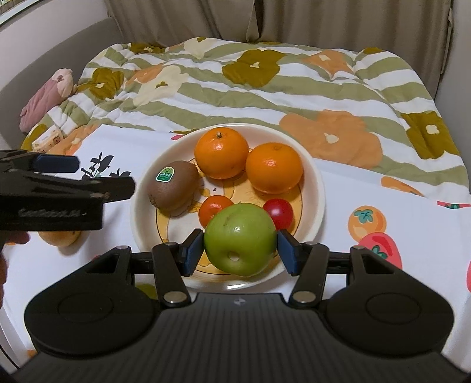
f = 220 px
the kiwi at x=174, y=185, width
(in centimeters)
About 4.3 cm.
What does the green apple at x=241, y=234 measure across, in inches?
About 1.7 in.
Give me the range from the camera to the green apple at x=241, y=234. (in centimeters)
About 11.9 cm.
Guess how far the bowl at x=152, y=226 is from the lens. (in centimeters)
About 21.9 cm.
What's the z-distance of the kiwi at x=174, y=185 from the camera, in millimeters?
About 214 mm.
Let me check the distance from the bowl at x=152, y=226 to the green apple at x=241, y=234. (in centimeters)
About 13.7 cm.
